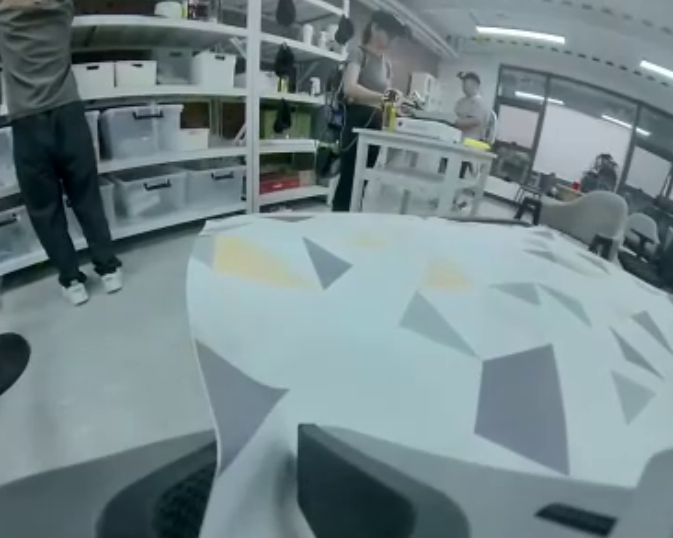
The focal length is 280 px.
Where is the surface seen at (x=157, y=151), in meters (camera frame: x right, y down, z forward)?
(-1.095, -0.784, 1.457)

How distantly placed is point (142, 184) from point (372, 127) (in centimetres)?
145.4

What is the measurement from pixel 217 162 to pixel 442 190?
1.528 m

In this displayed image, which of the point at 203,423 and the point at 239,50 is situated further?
the point at 239,50

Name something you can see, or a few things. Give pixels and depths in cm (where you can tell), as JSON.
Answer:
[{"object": "tablecloth", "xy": [490, 342]}, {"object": "person", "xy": [50, 85], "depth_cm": 62.1}]

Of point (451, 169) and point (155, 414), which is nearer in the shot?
point (155, 414)

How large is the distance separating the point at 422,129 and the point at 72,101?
1614 millimetres

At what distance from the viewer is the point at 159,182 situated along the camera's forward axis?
1461 mm

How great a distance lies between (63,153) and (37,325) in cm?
81.7

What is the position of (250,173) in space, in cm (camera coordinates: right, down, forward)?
(-63.0, -74.8, 200.5)

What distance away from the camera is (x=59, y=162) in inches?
30.24

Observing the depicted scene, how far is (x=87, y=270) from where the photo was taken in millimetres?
1226

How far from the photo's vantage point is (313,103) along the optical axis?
7.565ft

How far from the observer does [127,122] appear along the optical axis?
3.754 ft

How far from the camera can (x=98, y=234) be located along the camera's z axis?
3.291 ft

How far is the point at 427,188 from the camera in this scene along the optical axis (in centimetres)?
134.4

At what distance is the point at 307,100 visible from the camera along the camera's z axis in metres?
2.163

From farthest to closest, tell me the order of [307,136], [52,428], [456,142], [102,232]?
[307,136], [456,142], [102,232], [52,428]
